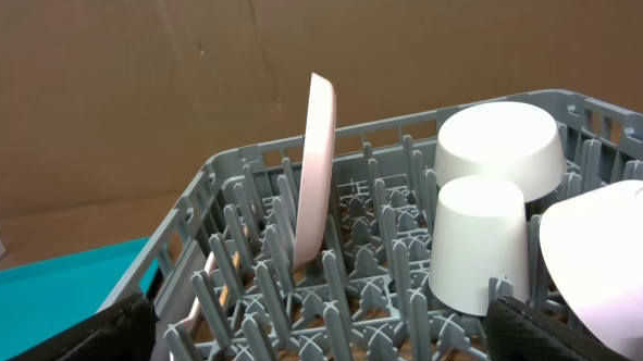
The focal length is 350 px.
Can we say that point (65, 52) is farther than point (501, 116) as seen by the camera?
Yes

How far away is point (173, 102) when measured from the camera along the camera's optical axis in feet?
1.992

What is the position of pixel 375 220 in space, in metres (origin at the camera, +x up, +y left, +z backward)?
(-0.049, -0.067, -0.433)

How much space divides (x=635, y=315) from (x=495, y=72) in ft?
1.451

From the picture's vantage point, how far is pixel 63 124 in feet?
2.118

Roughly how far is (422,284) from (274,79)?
1.342 ft

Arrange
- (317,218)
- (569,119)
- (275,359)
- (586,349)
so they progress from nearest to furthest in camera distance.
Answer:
1. (586,349)
2. (275,359)
3. (317,218)
4. (569,119)

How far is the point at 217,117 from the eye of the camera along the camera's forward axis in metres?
0.613

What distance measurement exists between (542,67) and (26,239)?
91.0 cm

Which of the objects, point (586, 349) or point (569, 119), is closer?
point (586, 349)

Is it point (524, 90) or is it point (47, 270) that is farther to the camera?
point (524, 90)

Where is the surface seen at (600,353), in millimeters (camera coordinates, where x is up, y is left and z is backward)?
(-31, -49, -62)

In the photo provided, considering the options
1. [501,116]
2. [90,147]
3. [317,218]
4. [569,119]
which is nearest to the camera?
[317,218]

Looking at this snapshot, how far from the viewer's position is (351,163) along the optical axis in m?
0.512

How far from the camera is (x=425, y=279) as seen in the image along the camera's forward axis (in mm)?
299

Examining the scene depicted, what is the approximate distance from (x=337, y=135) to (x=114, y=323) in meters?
0.437

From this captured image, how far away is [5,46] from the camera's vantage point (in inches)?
23.23

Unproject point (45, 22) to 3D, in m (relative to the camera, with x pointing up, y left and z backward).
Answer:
(0.256, 0.448, -0.567)

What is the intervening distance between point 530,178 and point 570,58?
361 mm

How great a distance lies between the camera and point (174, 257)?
15.04 inches

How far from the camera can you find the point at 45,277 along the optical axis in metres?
0.486

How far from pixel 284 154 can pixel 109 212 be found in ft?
1.280

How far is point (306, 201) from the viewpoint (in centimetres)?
27.1
